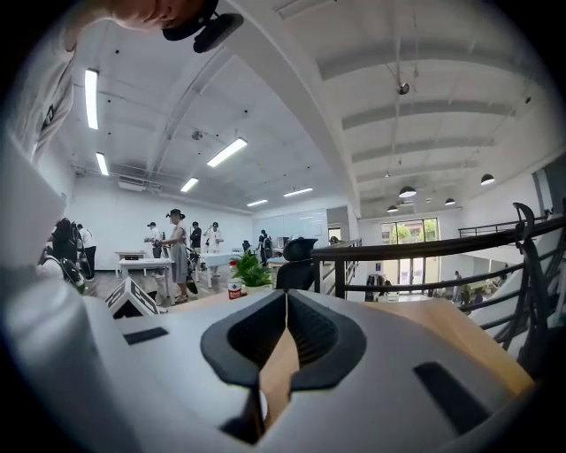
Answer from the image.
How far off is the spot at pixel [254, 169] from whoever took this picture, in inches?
182.6in

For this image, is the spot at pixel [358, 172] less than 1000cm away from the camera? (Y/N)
Y

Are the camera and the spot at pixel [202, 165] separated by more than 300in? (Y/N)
N

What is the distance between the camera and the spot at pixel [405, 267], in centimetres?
590.1cm

